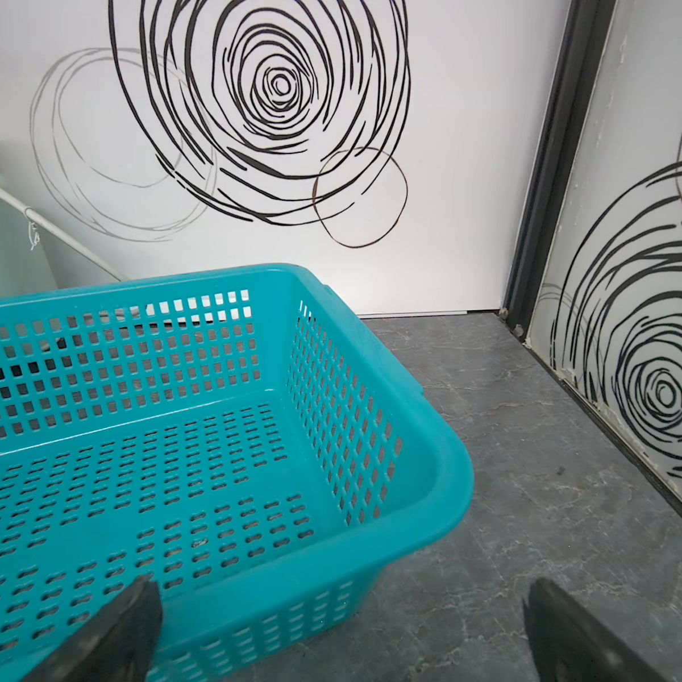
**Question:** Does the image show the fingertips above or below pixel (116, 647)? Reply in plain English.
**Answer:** In the image, the fingertips are above pixel (116, 647).

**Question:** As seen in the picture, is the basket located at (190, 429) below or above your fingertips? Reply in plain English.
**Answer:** The basket located at (190, 429) appears above the fingertips in the picture.

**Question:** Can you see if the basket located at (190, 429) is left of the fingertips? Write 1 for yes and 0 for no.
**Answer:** 1

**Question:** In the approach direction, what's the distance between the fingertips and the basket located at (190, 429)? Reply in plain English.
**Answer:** For the fingertips to be even with the basket located at (190, 429), the arm must advance 0.184 metres.

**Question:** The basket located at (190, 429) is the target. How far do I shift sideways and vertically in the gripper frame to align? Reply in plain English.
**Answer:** The alignment correction needed for the basket located at (190, 429) in gripper coordinates is 0.127 metres to the left and 0.113 metres down.

